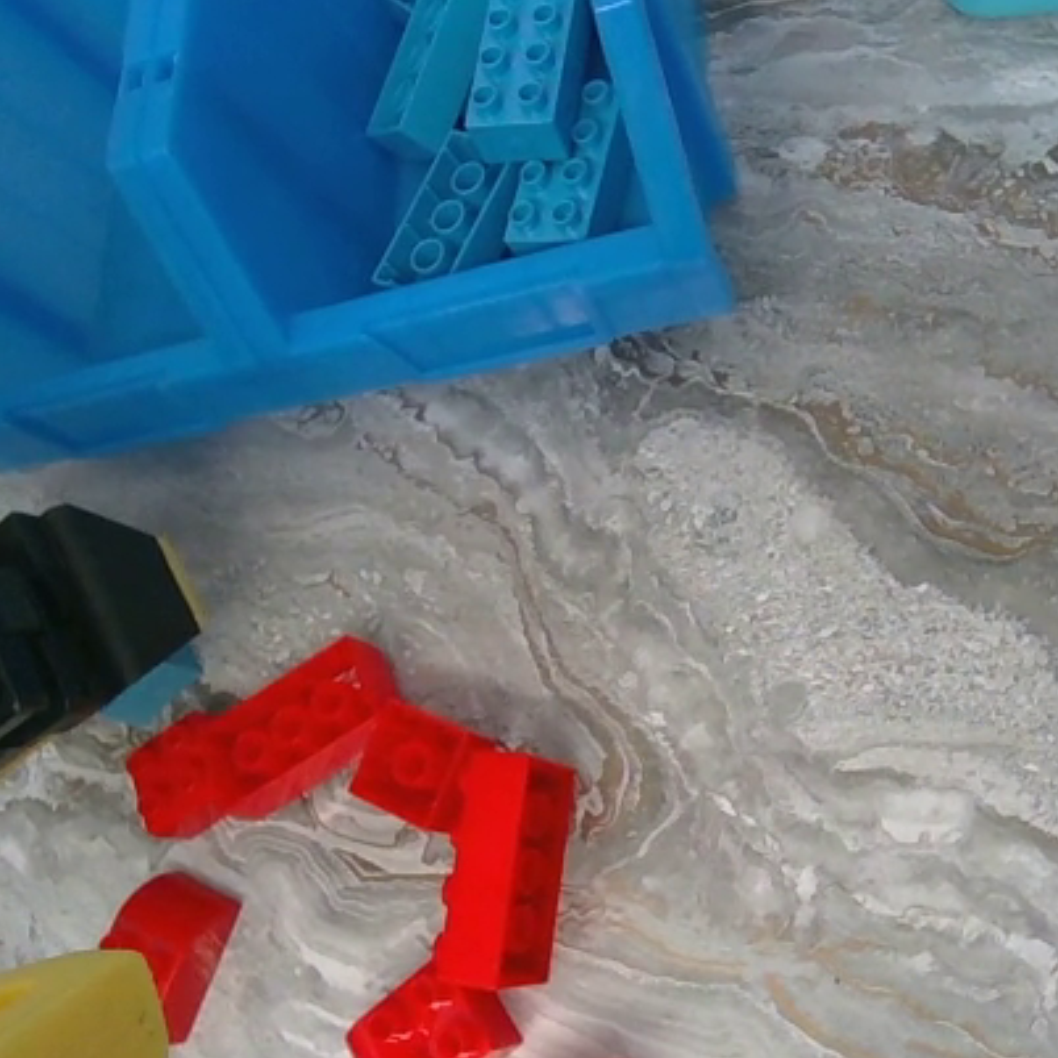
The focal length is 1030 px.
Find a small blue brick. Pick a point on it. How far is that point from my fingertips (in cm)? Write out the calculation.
Where the fingertips would meet: pixel (662, 990), depth ≈ 9.3 cm
Small blue brick: pixel (538, 27), depth ≈ 34.1 cm
Ahead = object depth − fingertip depth = 34.1 − 9.3 = 24.8 cm
Right of the fingertips ≈ -3.9 cm
Down from the fingertips ≈ -22.7 cm
Total distance = √(ahead² + right² + down²) = √(24.8² + (-3.9)² + (-22.7)²) = 33.8 cm
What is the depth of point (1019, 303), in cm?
31.0
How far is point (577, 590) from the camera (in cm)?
33.3
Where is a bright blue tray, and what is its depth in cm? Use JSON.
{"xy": [48, 269], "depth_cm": 42.6}
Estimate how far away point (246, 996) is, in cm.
33.3
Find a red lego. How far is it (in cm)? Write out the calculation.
Position in the image: (177, 922)
Edge pixels: (112, 931), (214, 972)
Size in pixels = √((214 − 112)² + (972 − 931)²) = 110 px
Actual size ≈ 3.5 cm
Depth = focal length × actual size ÷ size in pixels = 1030 × 3.5 ÷ 110 = 32.8 cm
